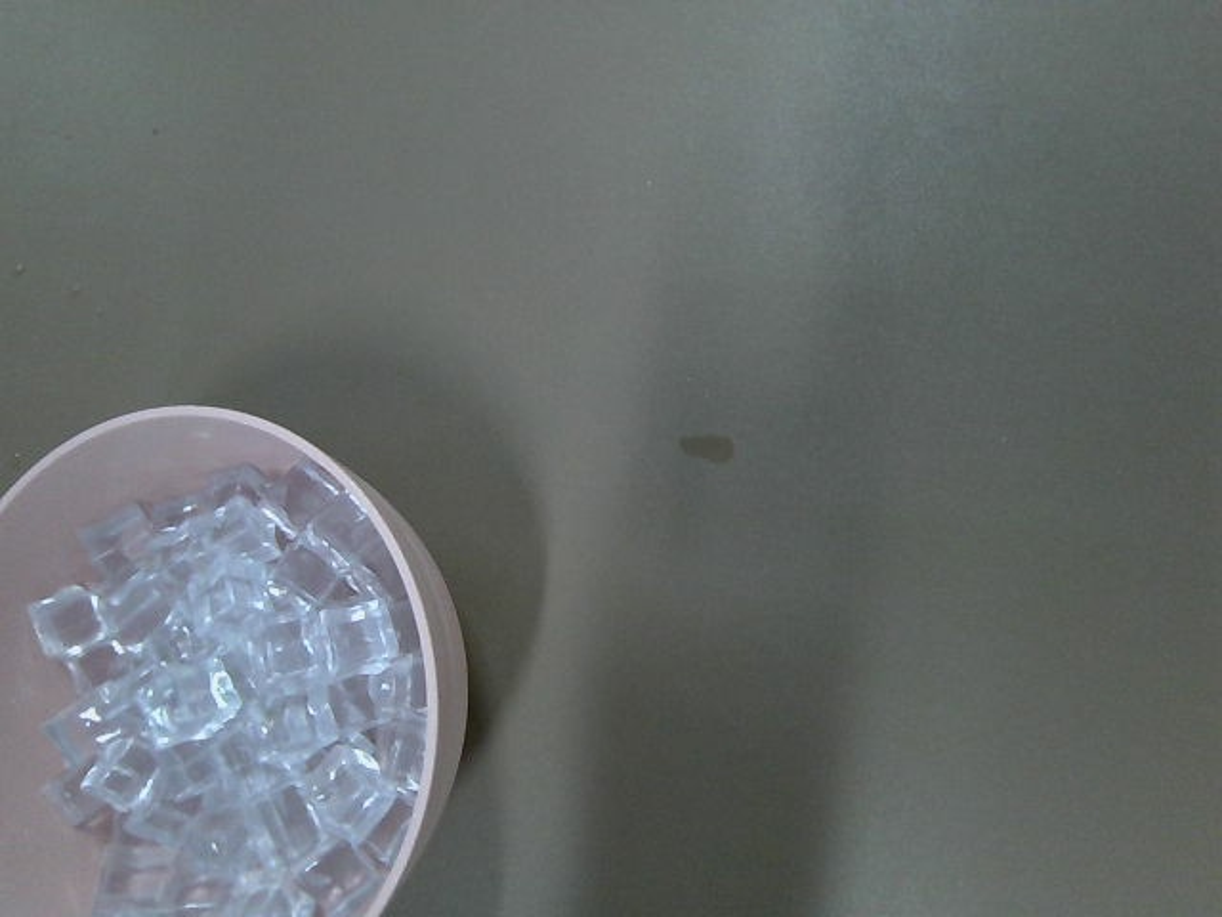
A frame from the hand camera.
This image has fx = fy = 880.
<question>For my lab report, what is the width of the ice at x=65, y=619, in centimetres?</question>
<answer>2.4 centimetres.</answer>
